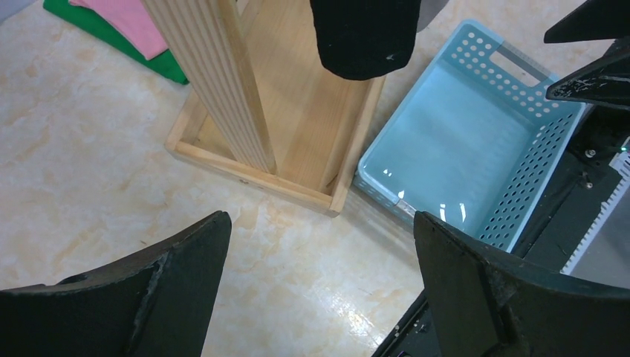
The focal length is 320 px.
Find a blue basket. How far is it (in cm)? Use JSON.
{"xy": [460, 159], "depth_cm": 49.0}
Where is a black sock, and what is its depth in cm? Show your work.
Location: (364, 27)
Edge pixels: (317, 40), (414, 40)
Size in pixels = 414 - 317 = 97 px
True size ~ 8.2 cm
Distance from the camera = focal length * true size / size in pixels = 320 * 8.2 / 97 = 27.1 cm
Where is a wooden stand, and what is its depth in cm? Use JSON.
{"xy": [246, 53], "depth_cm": 18.5}
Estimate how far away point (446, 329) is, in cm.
11.0
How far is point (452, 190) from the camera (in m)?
0.477
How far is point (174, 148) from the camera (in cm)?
39.6
